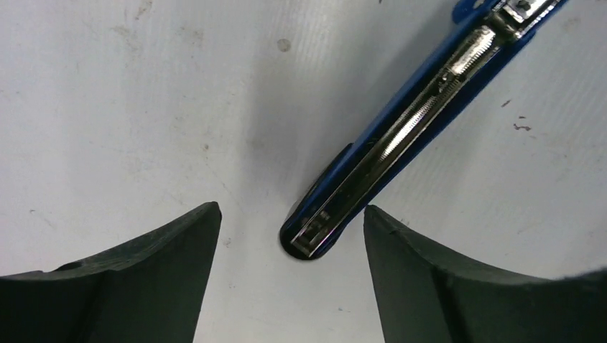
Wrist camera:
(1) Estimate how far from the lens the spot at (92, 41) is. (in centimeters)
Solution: approx. 17.4 cm
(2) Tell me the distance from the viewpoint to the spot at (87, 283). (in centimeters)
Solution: approx. 6.4 cm
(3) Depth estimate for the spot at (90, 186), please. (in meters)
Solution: approx. 0.217 m
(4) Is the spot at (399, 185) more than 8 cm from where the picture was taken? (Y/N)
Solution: Y
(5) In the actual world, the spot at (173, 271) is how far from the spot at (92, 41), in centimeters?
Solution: approx. 14.8 cm
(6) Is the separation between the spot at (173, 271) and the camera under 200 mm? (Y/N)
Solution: Y
